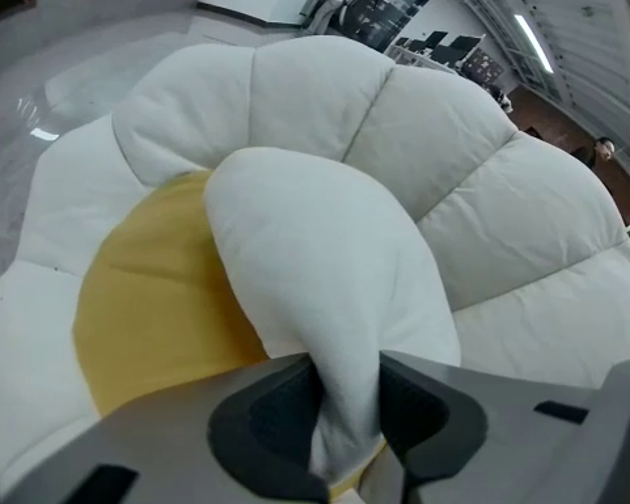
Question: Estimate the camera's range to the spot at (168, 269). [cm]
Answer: roughly 14.5 centimetres

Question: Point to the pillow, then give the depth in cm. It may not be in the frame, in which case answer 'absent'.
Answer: (317, 263), 9.9 centimetres

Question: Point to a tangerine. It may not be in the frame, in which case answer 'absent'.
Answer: absent

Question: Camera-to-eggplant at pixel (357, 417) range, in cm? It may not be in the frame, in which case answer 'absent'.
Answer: absent

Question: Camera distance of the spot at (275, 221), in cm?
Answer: roughly 10.7 centimetres

